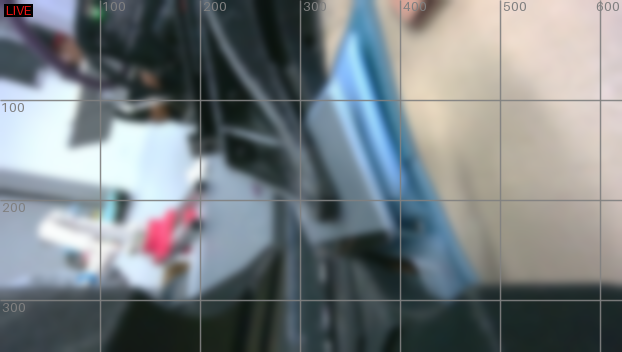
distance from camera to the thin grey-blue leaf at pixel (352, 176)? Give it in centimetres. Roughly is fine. Around 11 cm
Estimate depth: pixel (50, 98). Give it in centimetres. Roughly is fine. Around 267 cm
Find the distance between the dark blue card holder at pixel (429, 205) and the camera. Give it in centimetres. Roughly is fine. Around 10 cm
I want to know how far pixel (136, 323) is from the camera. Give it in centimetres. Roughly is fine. Around 4 cm
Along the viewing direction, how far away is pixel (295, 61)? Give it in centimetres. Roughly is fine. Around 14 cm
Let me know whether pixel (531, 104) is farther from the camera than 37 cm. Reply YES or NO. NO
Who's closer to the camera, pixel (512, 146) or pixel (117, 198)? Pixel (512, 146)
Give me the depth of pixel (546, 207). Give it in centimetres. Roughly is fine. Around 17 cm
